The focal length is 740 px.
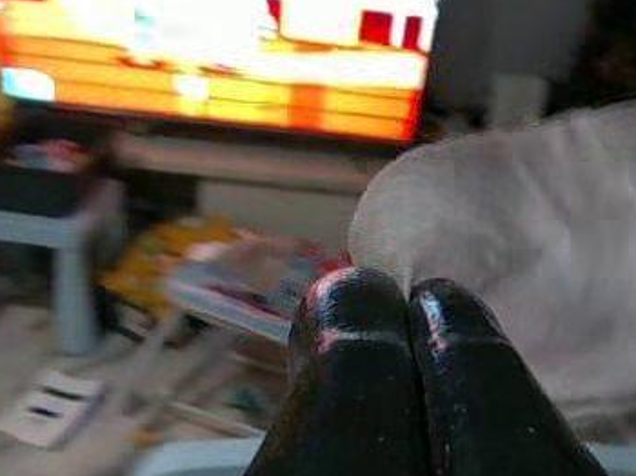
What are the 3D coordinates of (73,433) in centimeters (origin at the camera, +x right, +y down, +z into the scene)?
(-41.7, 33.5, 127.8)

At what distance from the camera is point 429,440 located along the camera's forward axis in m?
0.066

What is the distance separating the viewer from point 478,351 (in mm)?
73

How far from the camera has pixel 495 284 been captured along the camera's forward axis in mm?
122

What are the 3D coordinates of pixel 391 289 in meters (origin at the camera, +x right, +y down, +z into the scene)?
(0.009, 0.007, 0.092)

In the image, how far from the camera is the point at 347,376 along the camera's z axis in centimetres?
6.9

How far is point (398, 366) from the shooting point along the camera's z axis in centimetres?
7.4

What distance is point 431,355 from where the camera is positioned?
76 millimetres

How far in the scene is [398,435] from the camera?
6.4 centimetres

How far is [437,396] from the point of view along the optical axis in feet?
0.228

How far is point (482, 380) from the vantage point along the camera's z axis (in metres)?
0.069
